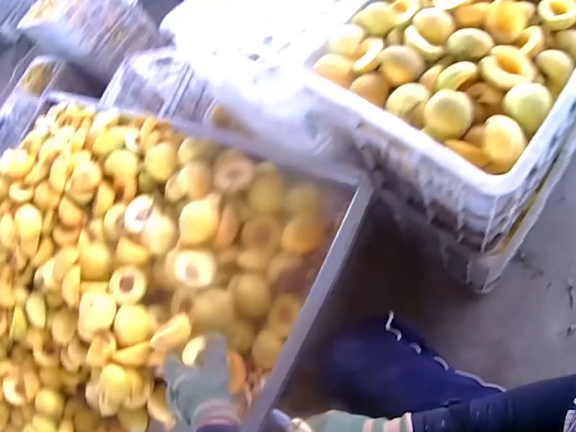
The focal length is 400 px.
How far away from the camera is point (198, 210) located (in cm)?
58.3

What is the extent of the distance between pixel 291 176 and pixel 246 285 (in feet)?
0.609

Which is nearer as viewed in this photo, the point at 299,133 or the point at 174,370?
the point at 174,370

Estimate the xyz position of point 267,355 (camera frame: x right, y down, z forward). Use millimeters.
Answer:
(-30, 192, 526)

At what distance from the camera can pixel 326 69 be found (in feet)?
1.675

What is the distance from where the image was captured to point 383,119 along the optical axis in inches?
18.33

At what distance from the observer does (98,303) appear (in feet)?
1.803

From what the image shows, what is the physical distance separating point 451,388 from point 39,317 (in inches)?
26.85

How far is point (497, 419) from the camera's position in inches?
11.87

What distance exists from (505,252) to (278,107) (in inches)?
17.79

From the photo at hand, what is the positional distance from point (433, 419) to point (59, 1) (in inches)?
70.62

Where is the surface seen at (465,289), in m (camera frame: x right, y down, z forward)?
(0.398, 0.169, 0.823)

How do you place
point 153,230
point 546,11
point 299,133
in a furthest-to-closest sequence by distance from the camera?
point 299,133 > point 153,230 > point 546,11

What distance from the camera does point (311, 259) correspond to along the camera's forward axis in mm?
571

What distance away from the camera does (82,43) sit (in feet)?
4.481

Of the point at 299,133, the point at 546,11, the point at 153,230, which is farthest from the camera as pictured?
the point at 299,133

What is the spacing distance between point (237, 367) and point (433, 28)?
53.3 centimetres

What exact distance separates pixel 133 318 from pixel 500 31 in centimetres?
67.5

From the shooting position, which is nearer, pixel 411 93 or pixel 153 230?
pixel 411 93

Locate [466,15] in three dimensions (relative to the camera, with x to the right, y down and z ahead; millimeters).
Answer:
(244, -277, 458)

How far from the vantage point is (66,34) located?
51.88 inches

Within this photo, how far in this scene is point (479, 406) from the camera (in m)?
0.325
